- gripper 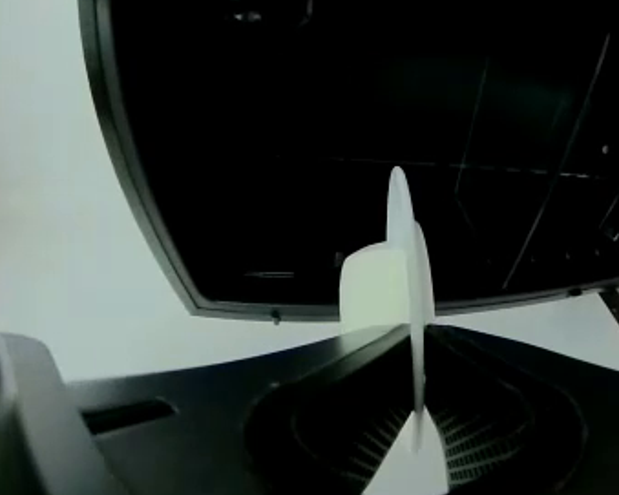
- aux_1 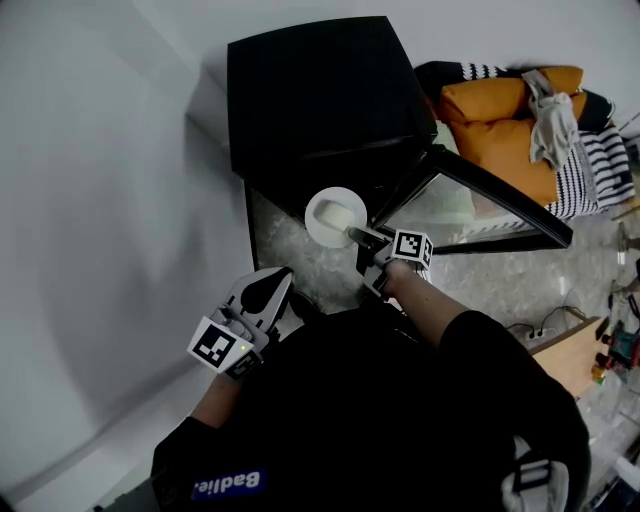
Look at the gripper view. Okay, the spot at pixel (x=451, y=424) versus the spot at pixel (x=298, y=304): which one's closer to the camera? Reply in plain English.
The spot at pixel (x=451, y=424) is the nearer one.
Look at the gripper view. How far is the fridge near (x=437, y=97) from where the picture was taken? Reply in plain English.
Roughly 351 mm from the viewpoint.
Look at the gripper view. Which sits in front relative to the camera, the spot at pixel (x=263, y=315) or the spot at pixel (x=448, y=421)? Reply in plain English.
The spot at pixel (x=448, y=421) is nearer the lens.
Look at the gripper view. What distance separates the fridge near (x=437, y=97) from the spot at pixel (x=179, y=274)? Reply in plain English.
My estimate is 414 mm.
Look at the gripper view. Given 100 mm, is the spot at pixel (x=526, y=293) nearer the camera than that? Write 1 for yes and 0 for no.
0
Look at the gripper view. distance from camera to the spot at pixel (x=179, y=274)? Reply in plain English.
Approximately 299 mm.
